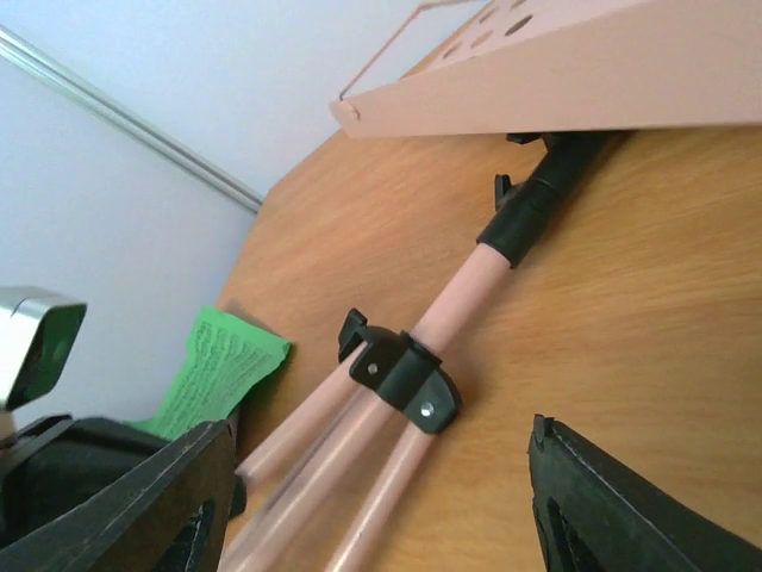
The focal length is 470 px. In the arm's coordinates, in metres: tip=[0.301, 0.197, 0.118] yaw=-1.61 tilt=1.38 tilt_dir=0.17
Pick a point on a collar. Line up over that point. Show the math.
Collar: pixel (405, 375)
Where the gripper would land: (641, 569)
Offset right in the image ≈ -0.054 m
Offset up in the image ≈ 0.081 m
Image right, in the arm's axes = (cos(yaw), sin(yaw)) = (cos(-1.61), sin(-1.61)) = (-0.039, -0.999)
Image up, in the arm's axes = (-sin(yaw), cos(yaw)) = (0.999, -0.039)
Move = offset right × image right + offset up × image up = -0.054 × (-0.039, -0.999) + 0.081 × (0.999, -0.039) = (0.083, 0.051) m
New position = tip + move = (0.301, 0.197) + (0.083, 0.051) = (0.384, 0.248) m
Distance to move = √(0.083² + 0.051²) = 0.097 m
Lined up before moving (within 0.02 m)? 0.097 ≥ 0.02, so no
